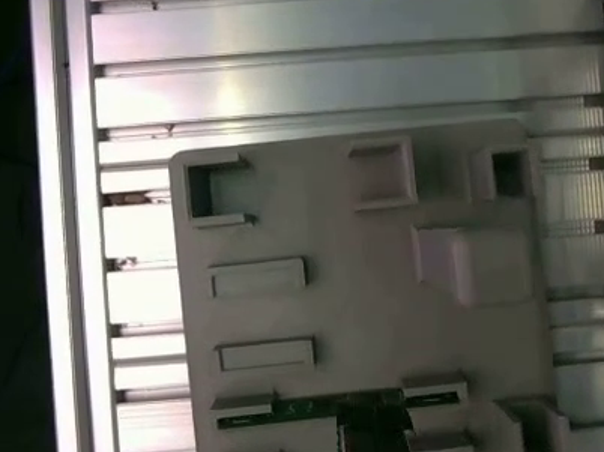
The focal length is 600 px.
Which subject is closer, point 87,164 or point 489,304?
point 489,304

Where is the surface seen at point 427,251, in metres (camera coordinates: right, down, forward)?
(0.069, 0.014, 0.322)

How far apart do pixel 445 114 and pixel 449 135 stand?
0.052 feet

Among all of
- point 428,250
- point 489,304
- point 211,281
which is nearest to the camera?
point 489,304

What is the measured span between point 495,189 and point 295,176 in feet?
0.381

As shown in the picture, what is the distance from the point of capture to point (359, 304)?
355mm

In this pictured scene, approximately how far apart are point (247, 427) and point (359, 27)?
0.821 ft

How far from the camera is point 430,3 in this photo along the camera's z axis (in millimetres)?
359

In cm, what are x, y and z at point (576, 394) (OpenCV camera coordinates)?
(16.9, 10.4, 36.0)

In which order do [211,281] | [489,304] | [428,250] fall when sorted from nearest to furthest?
[489,304] < [428,250] < [211,281]

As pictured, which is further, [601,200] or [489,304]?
[601,200]

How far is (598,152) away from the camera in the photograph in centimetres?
35.7

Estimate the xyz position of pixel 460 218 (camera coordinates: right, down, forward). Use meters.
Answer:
(0.096, -0.005, 0.354)

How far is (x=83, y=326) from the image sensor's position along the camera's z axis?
0.372m

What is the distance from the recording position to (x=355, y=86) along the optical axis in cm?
36.2

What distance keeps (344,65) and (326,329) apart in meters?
0.161

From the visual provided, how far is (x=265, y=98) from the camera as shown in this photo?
36.4 cm

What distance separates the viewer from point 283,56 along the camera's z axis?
0.364 metres

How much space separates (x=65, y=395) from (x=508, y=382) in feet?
0.875

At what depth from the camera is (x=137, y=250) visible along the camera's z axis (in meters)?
0.368

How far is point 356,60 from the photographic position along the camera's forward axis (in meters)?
0.361

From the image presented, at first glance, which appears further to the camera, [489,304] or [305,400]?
[305,400]

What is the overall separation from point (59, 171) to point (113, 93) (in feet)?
0.189
